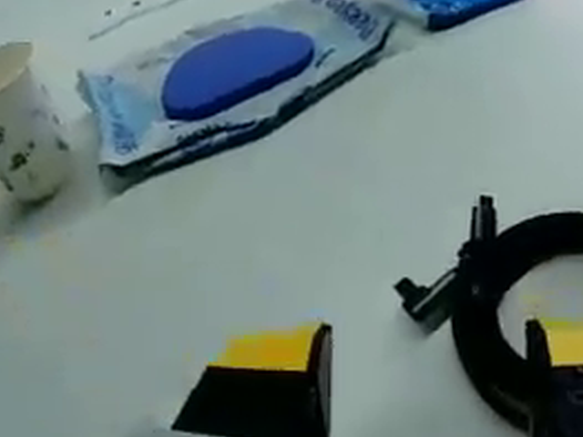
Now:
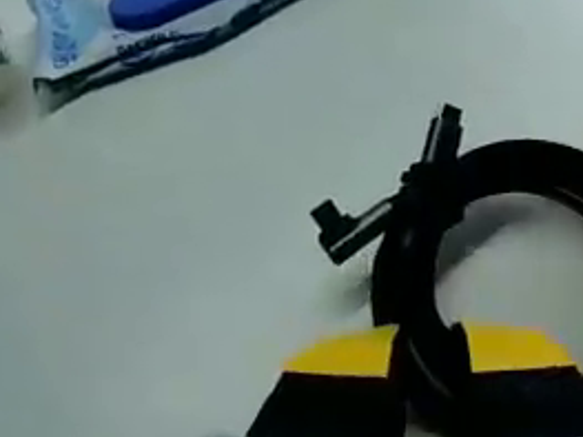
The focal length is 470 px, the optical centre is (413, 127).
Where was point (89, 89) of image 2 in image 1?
[153, 174]
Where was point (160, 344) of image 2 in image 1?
hidden
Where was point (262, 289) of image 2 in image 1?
[337, 337]
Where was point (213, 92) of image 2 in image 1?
[271, 175]
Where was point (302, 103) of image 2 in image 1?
[352, 181]
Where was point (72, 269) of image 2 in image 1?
[158, 333]
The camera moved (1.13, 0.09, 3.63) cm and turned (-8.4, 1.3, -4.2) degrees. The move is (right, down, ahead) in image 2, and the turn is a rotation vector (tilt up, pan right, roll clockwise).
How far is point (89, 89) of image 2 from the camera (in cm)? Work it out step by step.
Same point in image 1: (153, 174)
Lens distortion: too large to triangulate
Depth by eye ≈ 19.8 cm
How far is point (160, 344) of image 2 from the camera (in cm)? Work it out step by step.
Same point in image 1: hidden, so can't triangulate
Depth by eye ≈ 12.7 cm
